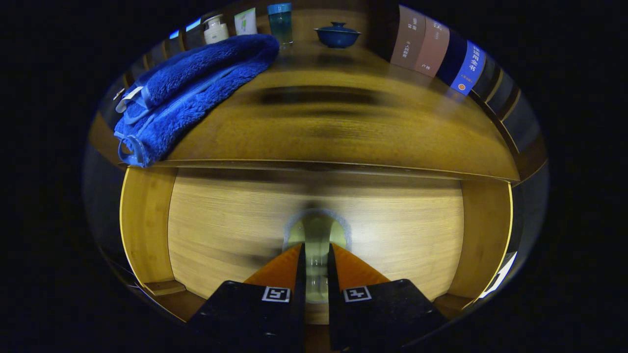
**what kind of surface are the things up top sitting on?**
a brown wooden surface

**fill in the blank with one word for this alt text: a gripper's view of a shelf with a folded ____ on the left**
towel

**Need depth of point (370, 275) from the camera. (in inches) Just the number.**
3.1

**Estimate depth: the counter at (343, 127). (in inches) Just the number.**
3.3

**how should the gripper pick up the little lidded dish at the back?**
gently, keeping it level so the lid stays on

